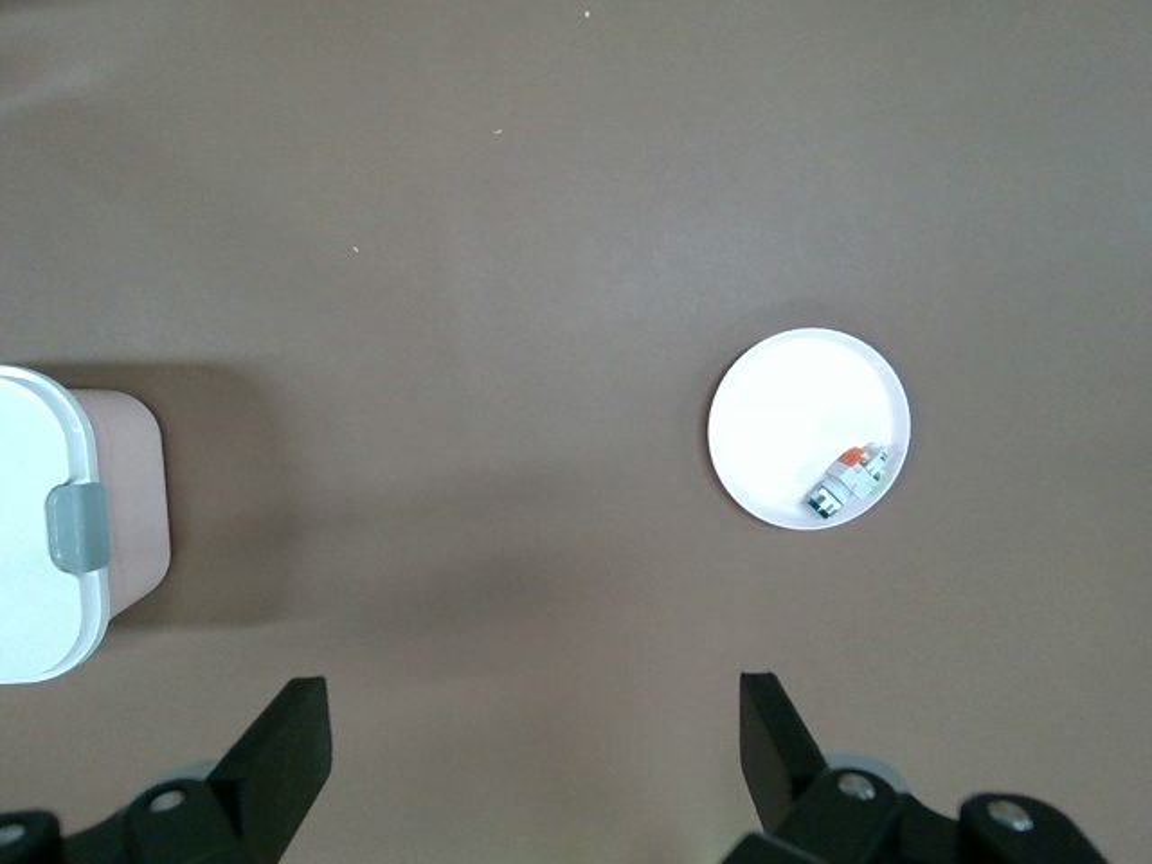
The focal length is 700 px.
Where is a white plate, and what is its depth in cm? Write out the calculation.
Pixel: (776, 423)
Endpoints: (706, 429), (909, 429)
Apparent size = 909 − 706 = 203 px
Physical size ≈ 18.6 cm
Depth = focal length × physical size ÷ apparent size = 700 × 18.6 ÷ 203 = 64.1 cm
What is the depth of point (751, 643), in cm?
67.1
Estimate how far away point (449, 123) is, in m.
0.63
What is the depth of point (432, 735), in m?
0.68
